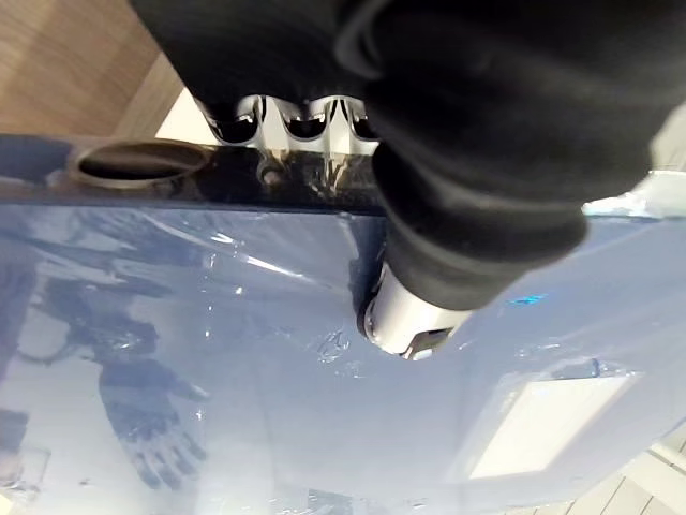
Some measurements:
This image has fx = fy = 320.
[request] What distance is the spot at pixel <194, 467> from the camera at? No need to be exact.
[reply] Roughly 156 millimeters.
[request] What distance is the spot at pixel <639, 124> from the camera at? No need to be exact.
[reply] Roughly 43 millimeters.
[request] What distance is the spot at pixel <578, 78> from the camera at? No need to be exact.
[reply] Roughly 38 millimeters.
[request] What distance is the spot at pixel <274, 394> from the camera at? No need to be exact.
[reply] Roughly 128 millimeters.
